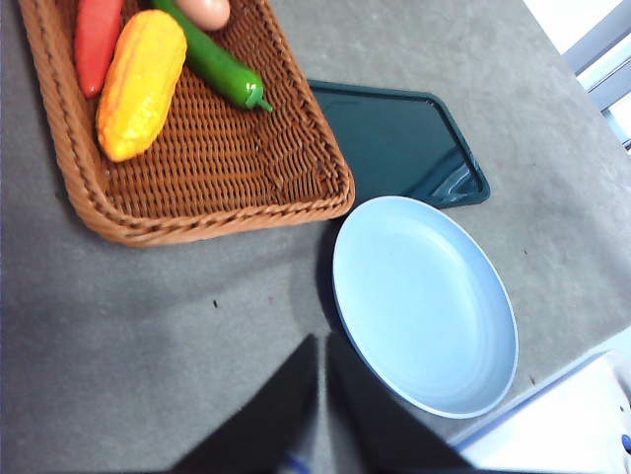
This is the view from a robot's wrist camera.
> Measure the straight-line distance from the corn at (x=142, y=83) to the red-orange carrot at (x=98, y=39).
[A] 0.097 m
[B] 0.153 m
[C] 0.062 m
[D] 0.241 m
C
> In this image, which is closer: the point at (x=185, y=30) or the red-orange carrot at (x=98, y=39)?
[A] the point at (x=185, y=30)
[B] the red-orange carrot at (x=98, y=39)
B
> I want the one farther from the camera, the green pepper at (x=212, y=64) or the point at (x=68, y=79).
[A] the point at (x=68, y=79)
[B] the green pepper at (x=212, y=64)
B
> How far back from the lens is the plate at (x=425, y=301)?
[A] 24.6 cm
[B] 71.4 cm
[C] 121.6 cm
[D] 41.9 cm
D
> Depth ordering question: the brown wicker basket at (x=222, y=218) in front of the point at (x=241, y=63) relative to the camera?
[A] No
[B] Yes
B
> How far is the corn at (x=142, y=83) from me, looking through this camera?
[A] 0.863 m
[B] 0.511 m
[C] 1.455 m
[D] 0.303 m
D
